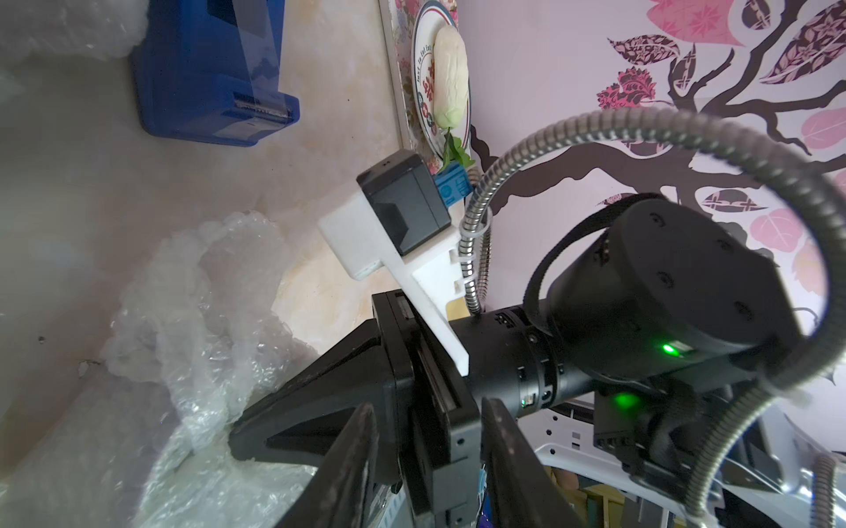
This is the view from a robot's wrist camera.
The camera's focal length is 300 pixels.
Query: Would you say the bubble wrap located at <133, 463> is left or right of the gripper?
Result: Left
